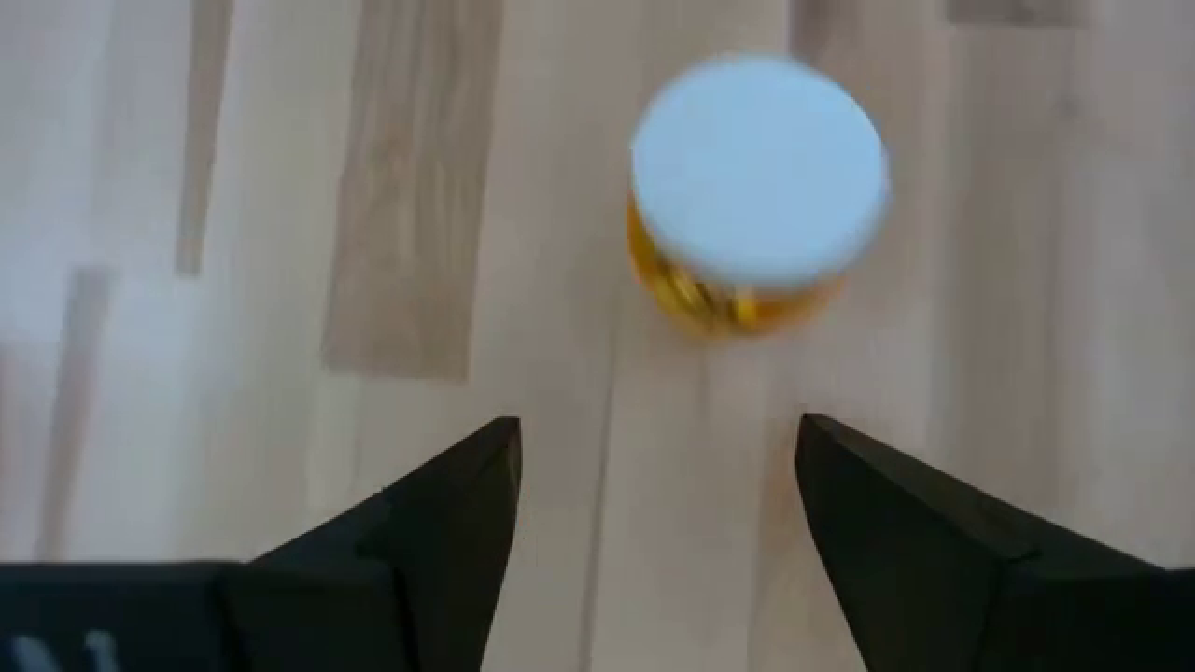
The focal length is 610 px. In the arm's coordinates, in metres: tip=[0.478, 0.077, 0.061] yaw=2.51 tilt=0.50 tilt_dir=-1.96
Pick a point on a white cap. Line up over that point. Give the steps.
White cap: at (757, 148)
Going straight down, the gripper lands at: (672, 433)
Offset right in the image ≈ 0.016 m
Offset up in the image ≈ 0.050 m
Image right, in the arm's axes = (cos(yaw), sin(yaw)) = (cos(2.51), sin(2.51)) = (-0.807, 0.590)
Image up, in the arm's axes = (-sin(yaw), cos(yaw)) = (-0.590, -0.807)
Move = offset right * image right + offset up * image up = 0.016 * (-0.807, 0.590) + 0.050 * (-0.590, -0.807) = (-0.042, -0.031) m
Goal = tip + move = (0.478, 0.077) + (-0.042, -0.031) = (0.436, 0.046) m
Distance to move = sqrt((-0.042)^2 + (-0.031)^2) = 0.052 m
Lined up before the move (within 0.02 m)? 0.052 >= 0.02, so no
